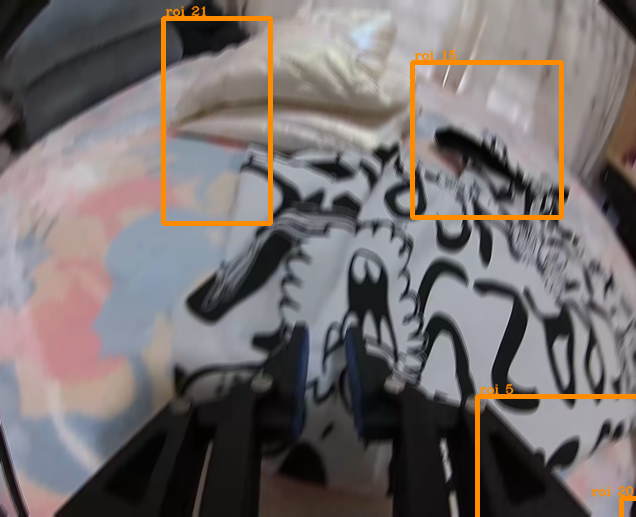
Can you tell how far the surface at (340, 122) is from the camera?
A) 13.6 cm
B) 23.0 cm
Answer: B
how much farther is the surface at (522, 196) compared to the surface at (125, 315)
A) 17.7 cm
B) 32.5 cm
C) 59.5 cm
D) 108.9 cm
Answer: A
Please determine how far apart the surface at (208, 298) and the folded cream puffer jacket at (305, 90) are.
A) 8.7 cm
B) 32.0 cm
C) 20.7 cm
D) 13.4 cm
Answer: C
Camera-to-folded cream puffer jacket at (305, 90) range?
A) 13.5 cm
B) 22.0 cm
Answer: B
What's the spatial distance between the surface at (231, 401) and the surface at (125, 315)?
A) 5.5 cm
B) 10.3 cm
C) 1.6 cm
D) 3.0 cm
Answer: B
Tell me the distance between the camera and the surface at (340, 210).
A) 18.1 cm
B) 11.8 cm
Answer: A
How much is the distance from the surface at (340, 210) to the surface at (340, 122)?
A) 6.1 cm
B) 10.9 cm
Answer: B
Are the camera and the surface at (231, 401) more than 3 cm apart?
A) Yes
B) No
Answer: A
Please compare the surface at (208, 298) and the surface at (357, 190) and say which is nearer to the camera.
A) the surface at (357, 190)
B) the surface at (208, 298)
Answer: B
